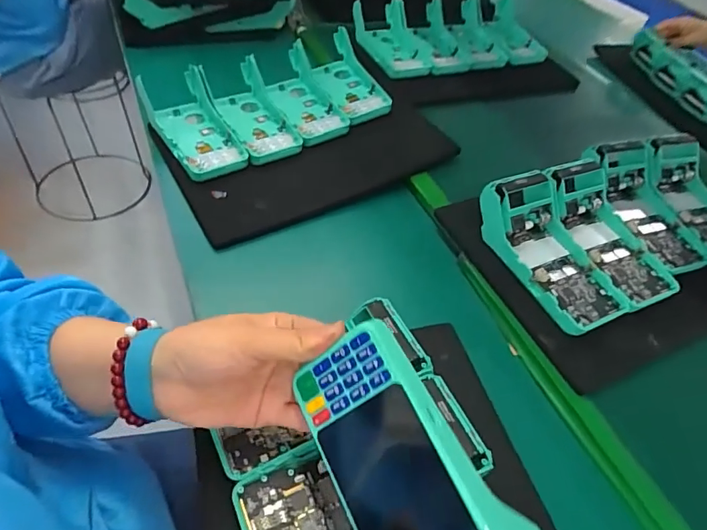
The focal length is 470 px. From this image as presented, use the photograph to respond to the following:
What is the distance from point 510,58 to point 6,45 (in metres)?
1.09

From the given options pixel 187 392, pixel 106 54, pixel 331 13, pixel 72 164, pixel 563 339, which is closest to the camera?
pixel 187 392

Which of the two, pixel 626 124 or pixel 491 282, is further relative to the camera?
pixel 626 124

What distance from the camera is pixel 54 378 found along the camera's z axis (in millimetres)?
313

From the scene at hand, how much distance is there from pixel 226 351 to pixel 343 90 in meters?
0.54

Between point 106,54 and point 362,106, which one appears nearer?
point 362,106

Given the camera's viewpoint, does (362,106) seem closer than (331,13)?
Yes

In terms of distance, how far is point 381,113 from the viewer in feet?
2.20

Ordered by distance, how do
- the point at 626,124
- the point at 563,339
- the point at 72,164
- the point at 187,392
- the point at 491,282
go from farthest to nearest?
the point at 72,164, the point at 626,124, the point at 491,282, the point at 563,339, the point at 187,392

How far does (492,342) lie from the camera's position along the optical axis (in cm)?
47.2

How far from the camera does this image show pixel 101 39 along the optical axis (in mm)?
1197

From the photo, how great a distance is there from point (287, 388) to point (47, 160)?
5.160ft

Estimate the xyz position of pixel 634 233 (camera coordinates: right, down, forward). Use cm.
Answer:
(32.3, -3.6, 54.1)

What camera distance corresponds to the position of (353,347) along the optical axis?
27.8cm

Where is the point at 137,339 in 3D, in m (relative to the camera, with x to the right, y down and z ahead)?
(-0.142, 0.049, 0.310)

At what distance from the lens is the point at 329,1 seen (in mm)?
948

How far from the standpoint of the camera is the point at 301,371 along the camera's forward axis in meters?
0.29

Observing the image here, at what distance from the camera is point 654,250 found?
0.52 meters

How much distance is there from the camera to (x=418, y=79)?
2.542ft

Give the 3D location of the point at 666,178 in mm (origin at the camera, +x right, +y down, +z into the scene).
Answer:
(395, -109, 594)

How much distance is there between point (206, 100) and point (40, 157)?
1.19m

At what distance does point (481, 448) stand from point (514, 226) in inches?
9.91

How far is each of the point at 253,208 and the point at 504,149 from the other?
486 millimetres
